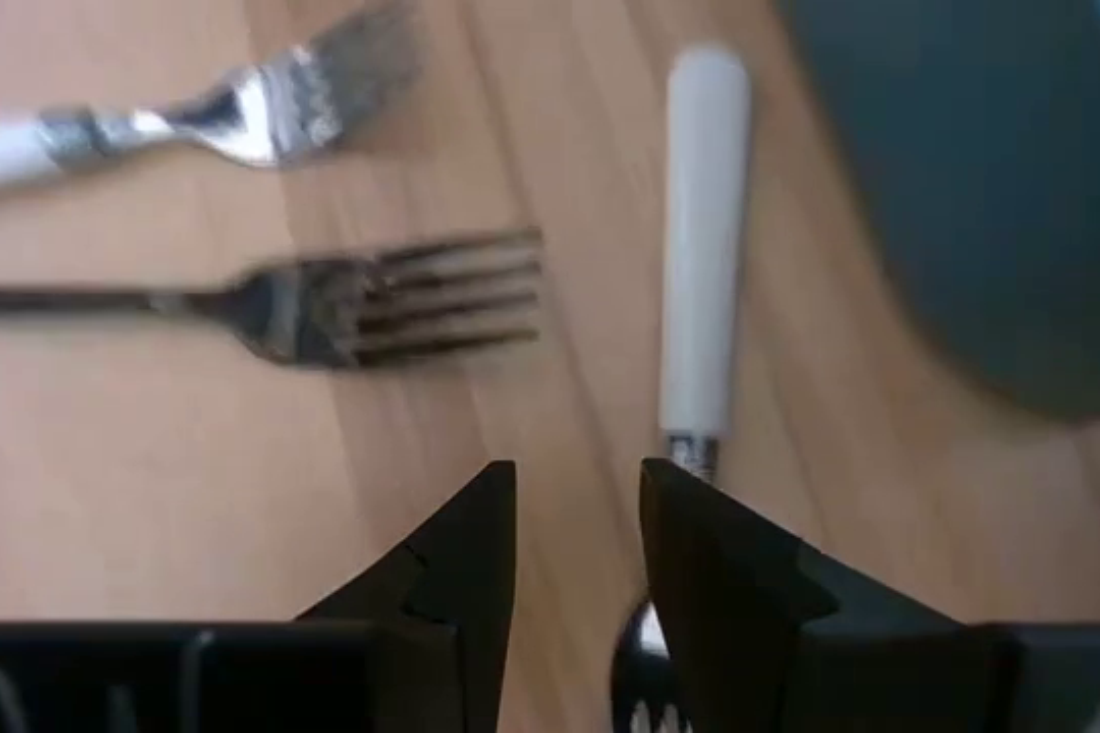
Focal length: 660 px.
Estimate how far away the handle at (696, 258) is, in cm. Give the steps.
Physical span ≈ 1.5 cm
Edges: (666, 258), (738, 260)
Span in pixels = sqrt((738 - 666)^2 + (260 - 258)^2) = 72 px
Distance = focal length * physical span / span in pixels = 660 * 1.5 / 72 = 13.8 cm
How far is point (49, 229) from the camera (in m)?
0.149
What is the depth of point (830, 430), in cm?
13.9
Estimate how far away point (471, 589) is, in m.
0.065
